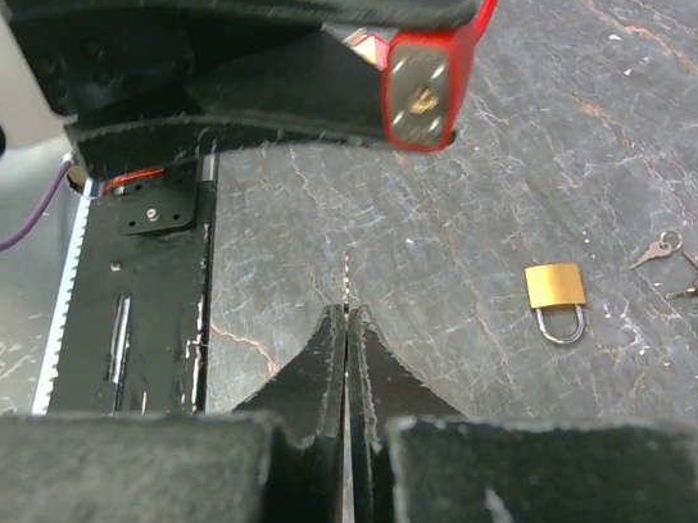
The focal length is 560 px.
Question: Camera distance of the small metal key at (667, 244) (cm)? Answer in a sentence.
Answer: The small metal key at (667, 244) is at a depth of 39.5 cm.

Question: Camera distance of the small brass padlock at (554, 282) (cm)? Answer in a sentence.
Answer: From where the picture was taken, the small brass padlock at (554, 282) is about 38.3 cm away.

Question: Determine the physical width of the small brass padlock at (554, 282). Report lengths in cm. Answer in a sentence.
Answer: A grasp on the small brass padlock at (554, 282) requires a jaw opening of about 3.7 cm.

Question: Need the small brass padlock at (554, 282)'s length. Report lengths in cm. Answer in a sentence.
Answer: The actual length of the small brass padlock at (554, 282) is close to 5.5 cm.

